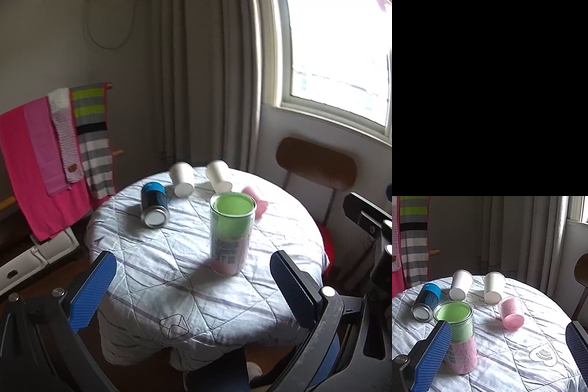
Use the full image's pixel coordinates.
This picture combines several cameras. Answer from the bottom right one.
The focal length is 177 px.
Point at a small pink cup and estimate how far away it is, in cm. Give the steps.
Position in the image: (511, 312)
Edges: (508, 297), (515, 330)
Size in pixels = sqrt((515 - 508)^2 + (330 - 297)^2) = 34 px
True size ≈ 8.4 cm
Distance = focal length * true size / size in pixels = 177 * 8.4 / 34 = 43.7 cm
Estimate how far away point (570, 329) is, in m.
0.105
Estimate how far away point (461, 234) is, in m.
1.551
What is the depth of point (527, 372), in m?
0.307
